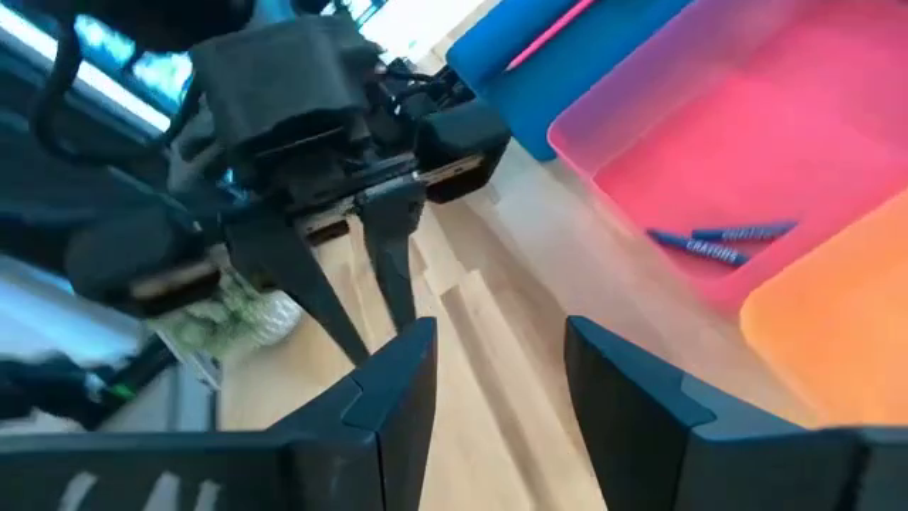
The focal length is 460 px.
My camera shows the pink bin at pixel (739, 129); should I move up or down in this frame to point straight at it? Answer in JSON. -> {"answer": "up"}
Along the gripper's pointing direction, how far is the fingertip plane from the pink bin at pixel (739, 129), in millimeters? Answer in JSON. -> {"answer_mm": 258}
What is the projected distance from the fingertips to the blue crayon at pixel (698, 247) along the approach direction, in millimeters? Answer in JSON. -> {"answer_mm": 199}
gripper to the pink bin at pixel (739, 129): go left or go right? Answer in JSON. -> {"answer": "right"}
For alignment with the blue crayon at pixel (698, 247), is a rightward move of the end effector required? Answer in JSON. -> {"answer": true}
